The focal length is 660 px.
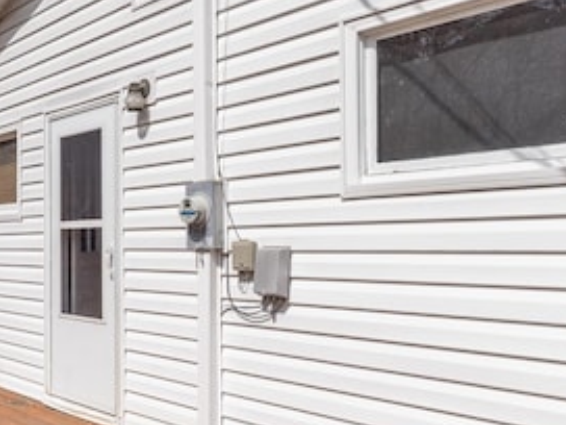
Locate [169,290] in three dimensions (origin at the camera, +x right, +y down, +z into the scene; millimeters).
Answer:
(-663, 448, 3743)

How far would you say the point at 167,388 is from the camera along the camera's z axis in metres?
3.71

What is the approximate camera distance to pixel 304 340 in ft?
10.2

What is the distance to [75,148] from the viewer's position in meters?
4.47

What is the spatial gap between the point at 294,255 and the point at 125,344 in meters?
1.46

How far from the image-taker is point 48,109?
4.66 m

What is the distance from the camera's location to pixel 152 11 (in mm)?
3843

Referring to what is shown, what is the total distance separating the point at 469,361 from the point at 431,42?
1.25 meters

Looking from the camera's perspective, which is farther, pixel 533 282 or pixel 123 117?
pixel 123 117

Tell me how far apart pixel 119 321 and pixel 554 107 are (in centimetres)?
268

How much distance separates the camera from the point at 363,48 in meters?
2.98

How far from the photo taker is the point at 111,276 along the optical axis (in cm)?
411

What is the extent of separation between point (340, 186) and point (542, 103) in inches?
33.0

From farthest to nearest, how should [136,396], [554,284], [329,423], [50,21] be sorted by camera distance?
[50,21]
[136,396]
[329,423]
[554,284]

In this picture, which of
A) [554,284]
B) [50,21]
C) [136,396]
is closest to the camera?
[554,284]

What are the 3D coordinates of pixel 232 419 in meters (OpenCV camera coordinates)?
(-0.28, 1.06, 3.39)

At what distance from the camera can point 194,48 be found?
3.52 meters

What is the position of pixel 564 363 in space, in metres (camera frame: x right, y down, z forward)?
(0.92, 0.51, 2.44)

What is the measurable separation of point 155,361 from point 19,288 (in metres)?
1.80

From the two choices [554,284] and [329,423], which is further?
[329,423]

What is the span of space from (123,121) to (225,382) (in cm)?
172

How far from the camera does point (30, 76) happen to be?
488cm

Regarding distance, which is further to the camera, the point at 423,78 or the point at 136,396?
the point at 136,396
